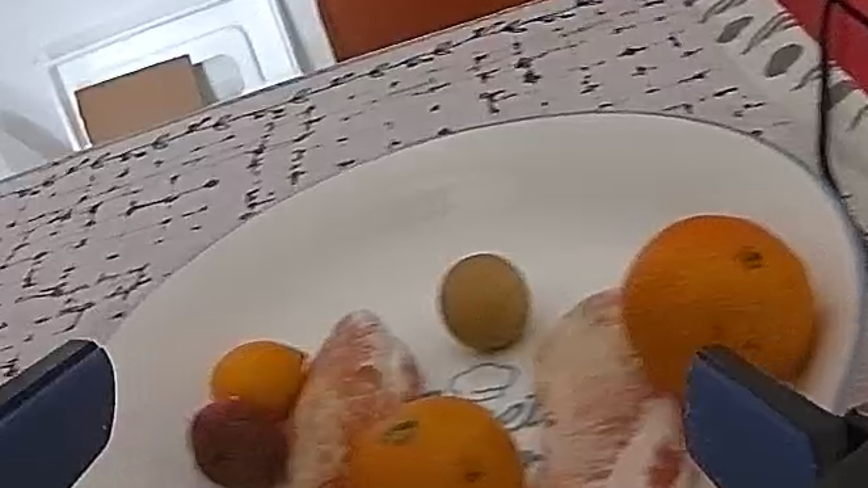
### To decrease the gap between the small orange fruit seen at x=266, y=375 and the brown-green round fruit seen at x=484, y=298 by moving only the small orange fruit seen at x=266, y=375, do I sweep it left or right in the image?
Right

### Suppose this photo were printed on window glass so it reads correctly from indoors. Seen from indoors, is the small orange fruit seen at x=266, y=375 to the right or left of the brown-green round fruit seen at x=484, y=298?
Left

